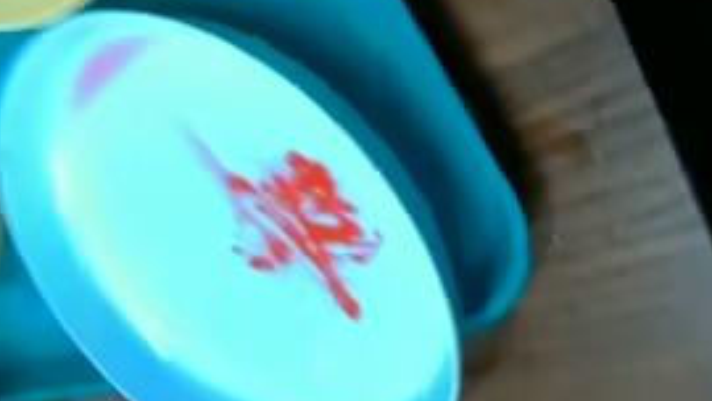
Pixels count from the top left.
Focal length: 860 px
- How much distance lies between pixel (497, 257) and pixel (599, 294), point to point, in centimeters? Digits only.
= 3.5
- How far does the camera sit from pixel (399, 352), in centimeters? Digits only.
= 29.0
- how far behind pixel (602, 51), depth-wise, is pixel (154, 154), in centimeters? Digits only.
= 9.4
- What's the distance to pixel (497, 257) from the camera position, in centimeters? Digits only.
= 24.8
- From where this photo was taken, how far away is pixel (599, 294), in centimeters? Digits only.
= 25.3
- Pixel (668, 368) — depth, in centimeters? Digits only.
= 25.6
